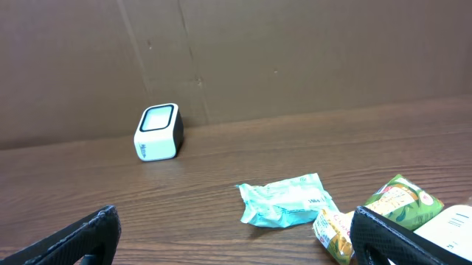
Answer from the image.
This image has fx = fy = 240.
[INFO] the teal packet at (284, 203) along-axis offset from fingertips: 17.6 cm.
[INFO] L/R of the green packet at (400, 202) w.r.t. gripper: Right.
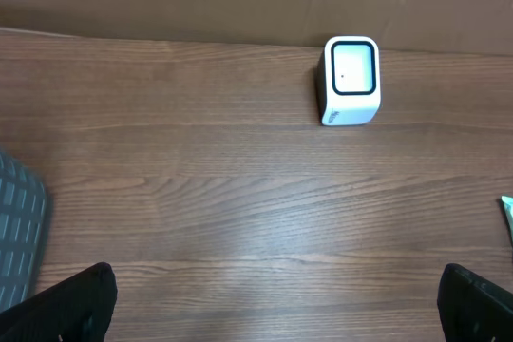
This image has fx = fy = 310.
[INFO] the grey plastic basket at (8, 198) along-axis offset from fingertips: 21.0 cm.
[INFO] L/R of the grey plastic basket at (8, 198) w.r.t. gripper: Left.
